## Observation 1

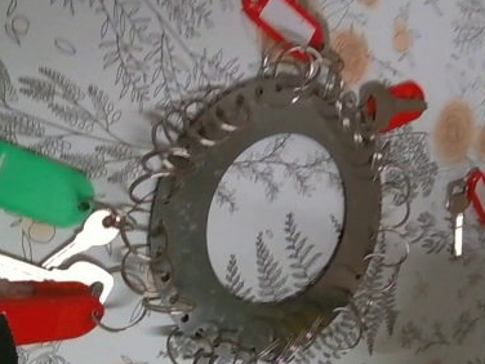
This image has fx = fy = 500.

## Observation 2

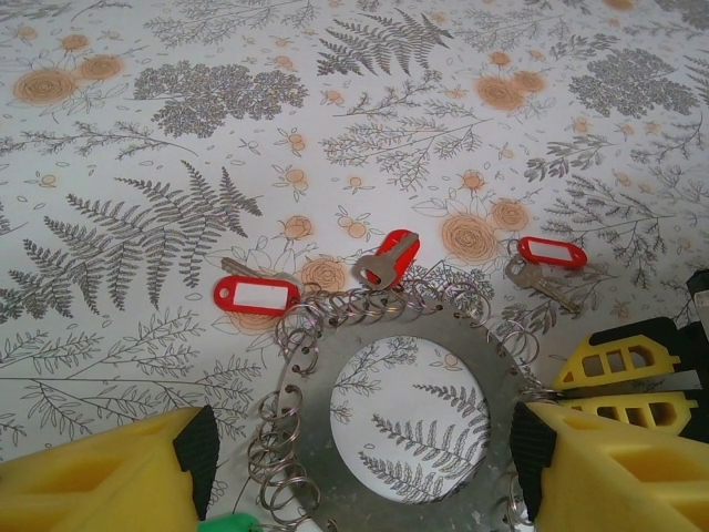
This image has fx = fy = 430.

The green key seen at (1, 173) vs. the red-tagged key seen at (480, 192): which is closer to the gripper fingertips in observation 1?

the green key

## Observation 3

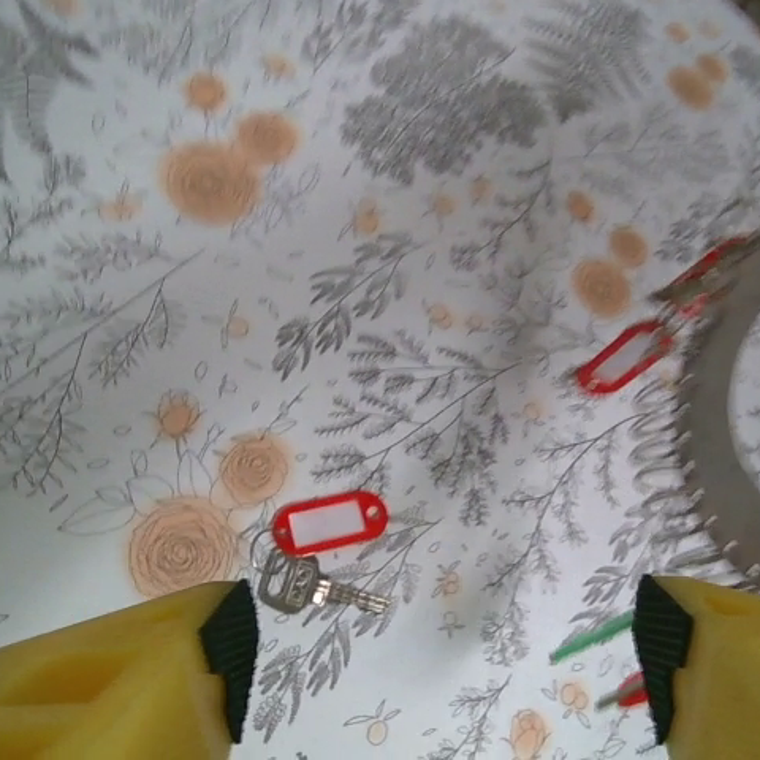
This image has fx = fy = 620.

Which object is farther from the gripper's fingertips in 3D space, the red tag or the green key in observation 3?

the green key

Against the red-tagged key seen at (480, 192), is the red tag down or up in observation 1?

down

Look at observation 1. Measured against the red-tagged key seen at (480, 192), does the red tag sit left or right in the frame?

left

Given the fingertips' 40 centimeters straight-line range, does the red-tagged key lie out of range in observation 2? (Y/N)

N

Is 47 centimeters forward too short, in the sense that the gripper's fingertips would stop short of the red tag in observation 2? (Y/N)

N

